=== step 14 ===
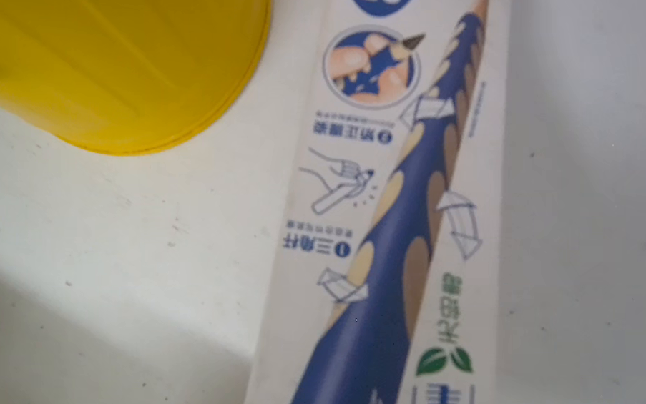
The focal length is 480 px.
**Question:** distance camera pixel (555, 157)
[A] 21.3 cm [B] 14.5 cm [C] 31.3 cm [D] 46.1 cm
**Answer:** B

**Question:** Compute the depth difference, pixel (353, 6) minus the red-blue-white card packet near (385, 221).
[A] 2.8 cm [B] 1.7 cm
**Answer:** A

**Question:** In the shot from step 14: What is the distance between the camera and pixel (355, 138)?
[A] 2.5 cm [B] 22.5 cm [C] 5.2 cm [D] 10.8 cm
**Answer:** D

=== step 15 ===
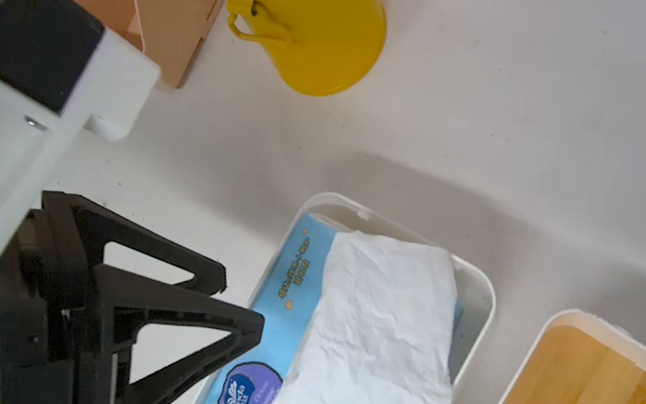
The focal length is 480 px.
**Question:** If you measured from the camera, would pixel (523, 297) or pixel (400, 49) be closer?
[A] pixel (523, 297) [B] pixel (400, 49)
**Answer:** A

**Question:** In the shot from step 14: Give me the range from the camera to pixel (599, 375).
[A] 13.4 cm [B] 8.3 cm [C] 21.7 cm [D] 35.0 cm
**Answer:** A

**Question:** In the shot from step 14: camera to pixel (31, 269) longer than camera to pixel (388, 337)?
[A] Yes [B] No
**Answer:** A

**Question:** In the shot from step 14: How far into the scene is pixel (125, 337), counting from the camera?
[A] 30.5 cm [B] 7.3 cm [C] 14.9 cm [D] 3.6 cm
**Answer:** C

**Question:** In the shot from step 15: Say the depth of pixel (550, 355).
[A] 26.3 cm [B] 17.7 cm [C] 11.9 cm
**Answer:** A

